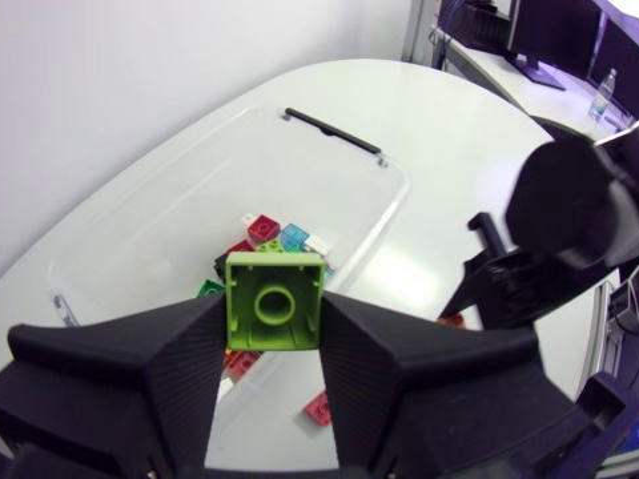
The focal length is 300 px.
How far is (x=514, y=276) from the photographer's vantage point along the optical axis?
0.549ft

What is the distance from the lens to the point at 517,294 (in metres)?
0.165

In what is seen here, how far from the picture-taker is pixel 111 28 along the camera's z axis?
291 mm

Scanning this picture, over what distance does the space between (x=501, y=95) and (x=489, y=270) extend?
1.023 metres

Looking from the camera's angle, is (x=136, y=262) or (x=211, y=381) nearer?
(x=211, y=381)

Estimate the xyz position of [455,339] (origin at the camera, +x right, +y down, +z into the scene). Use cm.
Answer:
(2.9, 2.1, 5.5)

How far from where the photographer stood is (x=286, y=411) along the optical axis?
0.293 m

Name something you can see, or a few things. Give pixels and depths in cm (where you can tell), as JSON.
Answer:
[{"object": "clear container", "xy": [193, 174]}, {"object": "green duplo brick", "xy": [274, 305], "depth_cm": 9.8}]

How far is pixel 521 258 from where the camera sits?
174 mm

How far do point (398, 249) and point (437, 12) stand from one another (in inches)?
53.15

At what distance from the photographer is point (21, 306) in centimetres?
29.5

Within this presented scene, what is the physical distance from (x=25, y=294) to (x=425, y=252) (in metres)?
0.635

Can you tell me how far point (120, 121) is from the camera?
1.364ft

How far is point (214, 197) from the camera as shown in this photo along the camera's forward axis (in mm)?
306

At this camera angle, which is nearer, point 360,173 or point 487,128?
point 360,173

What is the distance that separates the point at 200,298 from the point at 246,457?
11.12 inches

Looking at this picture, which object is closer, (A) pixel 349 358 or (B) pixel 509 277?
(A) pixel 349 358

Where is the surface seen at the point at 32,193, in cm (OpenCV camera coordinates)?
(-46.7, -6.7, 32.5)
